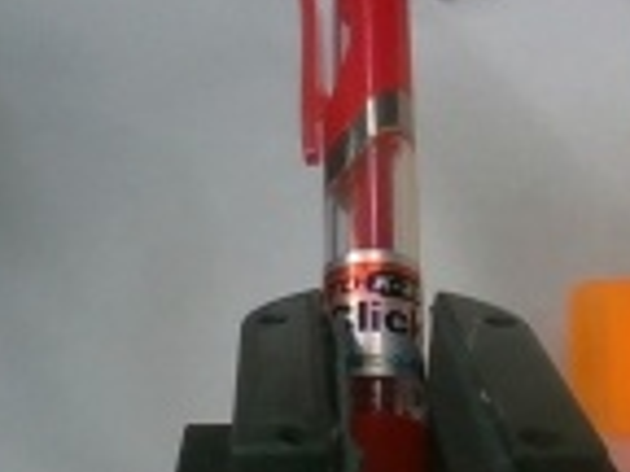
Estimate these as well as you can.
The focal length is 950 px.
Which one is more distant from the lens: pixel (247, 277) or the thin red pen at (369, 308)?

That would be pixel (247, 277).

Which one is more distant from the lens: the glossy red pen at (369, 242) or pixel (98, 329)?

That would be pixel (98, 329).

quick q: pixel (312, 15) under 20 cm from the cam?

yes

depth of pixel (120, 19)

29.5 cm from the camera.

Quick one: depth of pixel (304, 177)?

24.3 cm, roughly.

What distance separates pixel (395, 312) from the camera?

8.9 cm.

